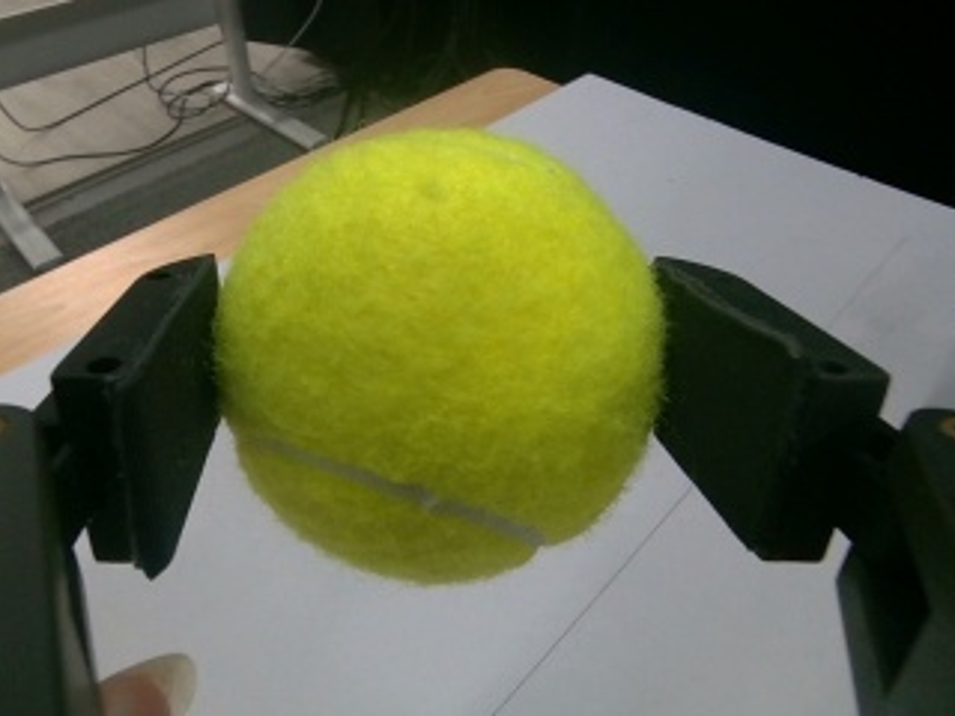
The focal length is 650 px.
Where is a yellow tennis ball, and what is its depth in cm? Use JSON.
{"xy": [440, 350], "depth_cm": 8.5}
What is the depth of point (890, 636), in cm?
6.8
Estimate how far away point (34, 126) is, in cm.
199.6
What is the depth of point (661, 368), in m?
0.10
